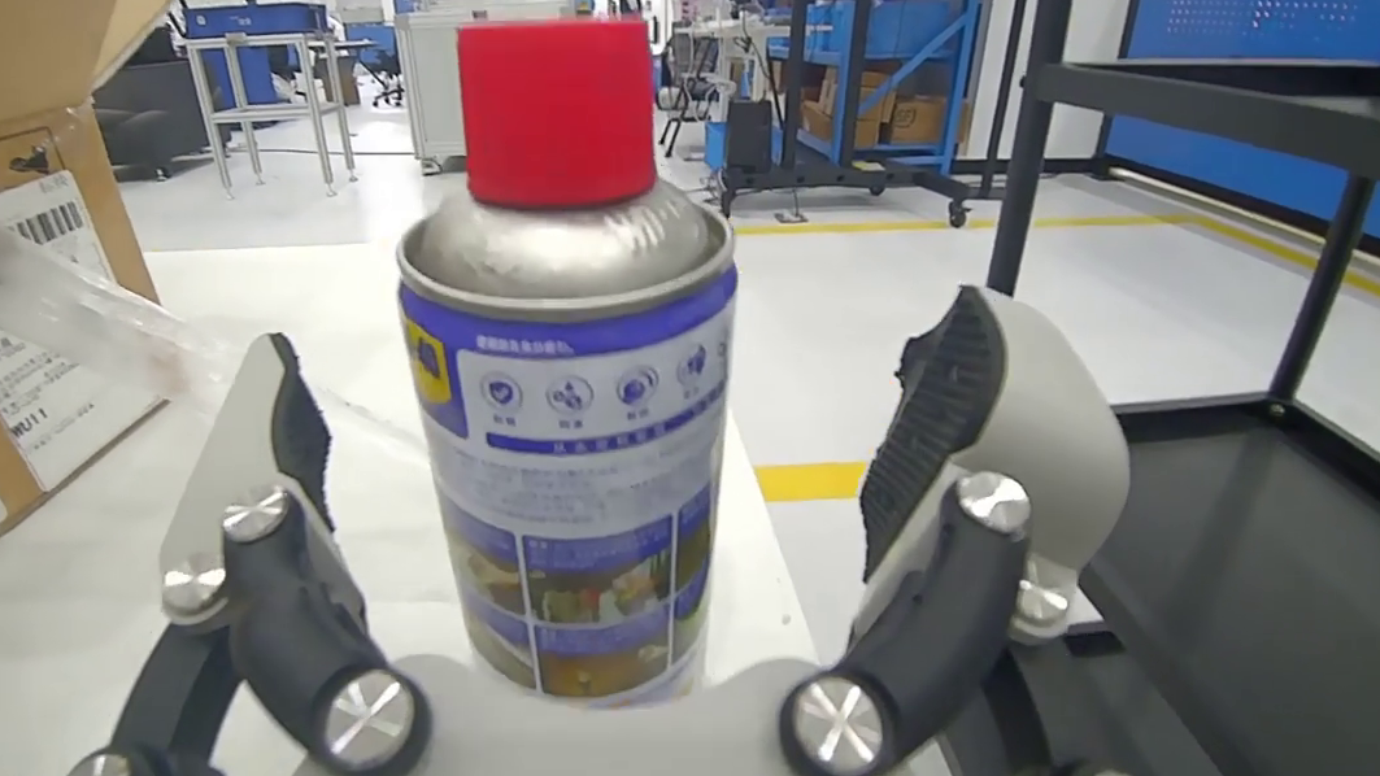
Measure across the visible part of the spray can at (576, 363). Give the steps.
Physical span ≈ 5.9 cm
Endpoints: (409, 363), (730, 363)
Span in pixels = 730 - 409 = 321 px
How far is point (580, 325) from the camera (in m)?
0.10
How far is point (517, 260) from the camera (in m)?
0.10
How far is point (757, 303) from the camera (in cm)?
186.0
